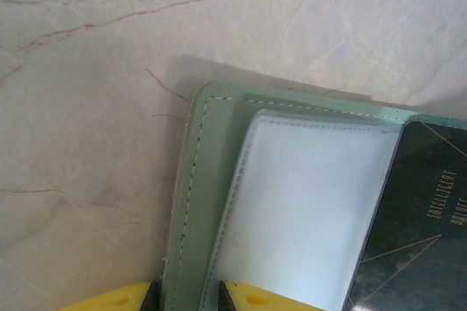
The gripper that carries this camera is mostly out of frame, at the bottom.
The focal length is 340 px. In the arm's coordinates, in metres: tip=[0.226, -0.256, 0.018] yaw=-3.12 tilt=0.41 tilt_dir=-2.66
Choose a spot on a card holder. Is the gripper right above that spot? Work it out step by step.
Card holder: at (203, 186)
Going straight down, the gripper lands at: (187, 299)
Offset right in the picture ≈ 0.003 m
Offset up in the picture ≈ 0.032 m
Picture right, in the arm's axes = (cos(yaw), sin(yaw)) = (cos(-3.12), sin(-3.12)) = (-1.000, -0.022)
Picture up, in the arm's axes = (-sin(yaw), cos(yaw)) = (0.022, -1.000)
Move = offset right · picture right + offset up · picture up = 0.003 · (-1.000, -0.022) + 0.032 · (0.022, -1.000) = (-0.002, -0.032) m
Target = tip + move = (0.226, -0.256) + (-0.002, -0.032) = (0.224, -0.288) m
Distance to move = √((-0.002)² + (-0.032)²) = 0.032 m
Lined up (within 0.02 m)? 0.032 ≥ 0.02, so no
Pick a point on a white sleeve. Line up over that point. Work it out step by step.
White sleeve: at (294, 221)
Going straight down, the gripper lands at: (187, 299)
Offset right in the picture ≈ 0.031 m
Offset up in the picture ≈ 0.018 m
Picture right, in the arm's axes = (cos(yaw), sin(yaw)) = (cos(-3.12), sin(-3.12)) = (-1.000, -0.022)
Picture up, in the arm's axes = (-sin(yaw), cos(yaw)) = (0.022, -1.000)
Move = offset right · picture right + offset up · picture up = 0.031 · (-1.000, -0.022) + 0.018 · (0.022, -1.000) = (-0.031, -0.019) m
Target = tip + move = (0.226, -0.256) + (-0.031, -0.019) = (0.195, -0.275) m
Distance to move = √((-0.031)² + (-0.019)²) = 0.036 m
Already lined up (within 0.02 m)? 0.036 ≥ 0.02, so no
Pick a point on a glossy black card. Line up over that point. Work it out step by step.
Glossy black card: at (416, 230)
Going straight down, the gripper lands at: (187, 299)
Offset right in the picture ≈ 0.070 m
Offset up in the picture ≈ 0.012 m
Picture right, in the arm's axes = (cos(yaw), sin(yaw)) = (cos(-3.12), sin(-3.12)) = (-1.000, -0.022)
Picture up, in the arm's axes = (-sin(yaw), cos(yaw)) = (0.022, -1.000)
Move = offset right · picture right + offset up · picture up = 0.070 · (-1.000, -0.022) + 0.012 · (0.022, -1.000) = (-0.070, -0.014) m
Target = tip + move = (0.226, -0.256) + (-0.070, -0.014) = (0.156, -0.270) m
Distance to move = √((-0.070)² + (-0.014)²) = 0.071 m
Already lined up (within 0.02 m)? 0.071 ≥ 0.02, so no
